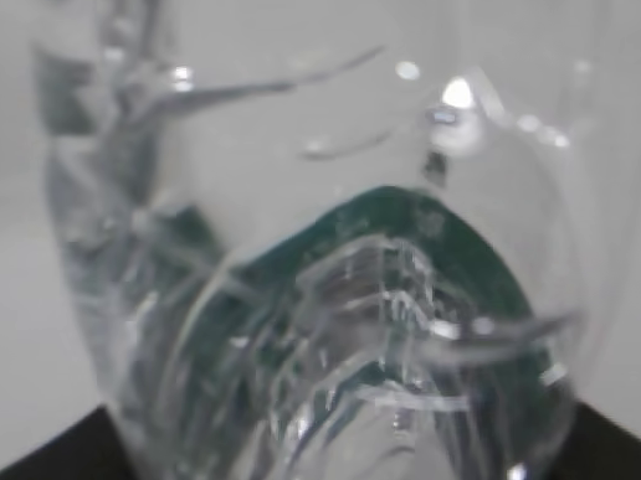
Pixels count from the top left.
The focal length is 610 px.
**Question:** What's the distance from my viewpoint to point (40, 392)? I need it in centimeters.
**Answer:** Point (40, 392) lies at roughly 33.6 cm from the camera.

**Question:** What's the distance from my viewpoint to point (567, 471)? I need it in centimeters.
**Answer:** Point (567, 471) lies at roughly 6.7 cm from the camera.

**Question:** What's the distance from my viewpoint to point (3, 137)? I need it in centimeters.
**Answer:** Point (3, 137) lies at roughly 26.8 cm from the camera.

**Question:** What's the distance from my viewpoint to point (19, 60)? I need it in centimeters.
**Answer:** Point (19, 60) lies at roughly 26.1 cm from the camera.

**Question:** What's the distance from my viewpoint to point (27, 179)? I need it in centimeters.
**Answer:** Point (27, 179) lies at roughly 28.5 cm from the camera.

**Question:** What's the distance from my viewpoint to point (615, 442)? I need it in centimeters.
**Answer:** Point (615, 442) lies at roughly 7.4 cm from the camera.

